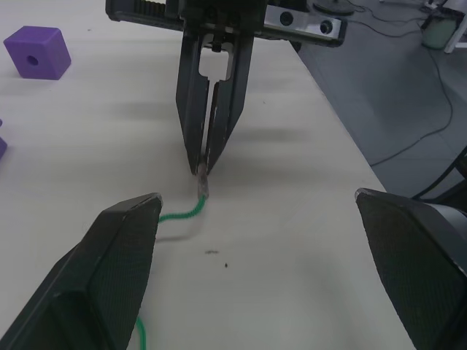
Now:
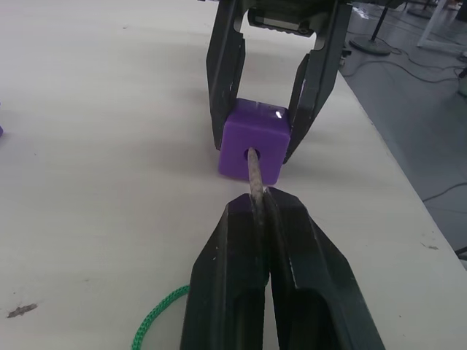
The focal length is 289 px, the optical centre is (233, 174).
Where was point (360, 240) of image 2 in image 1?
[313, 193]
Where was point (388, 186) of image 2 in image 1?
[336, 148]
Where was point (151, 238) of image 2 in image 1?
hidden
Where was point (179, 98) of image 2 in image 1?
[152, 95]
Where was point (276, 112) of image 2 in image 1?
moved
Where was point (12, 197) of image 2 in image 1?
[30, 199]
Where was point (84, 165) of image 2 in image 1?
[83, 165]
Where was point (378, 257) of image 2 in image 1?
[327, 204]
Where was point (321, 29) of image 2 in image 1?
moved
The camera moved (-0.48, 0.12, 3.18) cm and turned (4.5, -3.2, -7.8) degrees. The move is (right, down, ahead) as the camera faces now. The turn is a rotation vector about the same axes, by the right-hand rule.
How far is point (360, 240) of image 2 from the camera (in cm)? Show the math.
In image 1: (313, 193)
Lens distortion: small
With the camera's turn undone = (313, 193) rotated by (-4.5, 3.2, 7.8) degrees = (327, 229)
Shift in x = 327 − 360 = -33 px
Pixels from centre = 327 − 233 = 94 px
Depth = (focal length × move right − pixels from centre × move ahead) / shift = (289 × (-0.48) − 94 × 3.18) / (-33) = (-138.72 − 298.92) / (-33) = -437.64 / (-33) = 13.3 cm
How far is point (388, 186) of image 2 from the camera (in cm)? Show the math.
In image 1: (336, 148)
Lens distortion: small
With the camera's turn undone = (336, 148) rotated by (-4.5, 3.2, 7.8) degrees = (355, 186)
Shift in x = 355 − 388 = -33 px
Pixels from centre = 355 − 233 = 122 px
Depth = (focal length × move right − pixels from centre × move ahead) / shift = (289 × (-0.48) − 122 × 3.18) / (-33) = (-138.72 − 387.96) / (-33) = -526.68 / (-33) = 16.0 cm
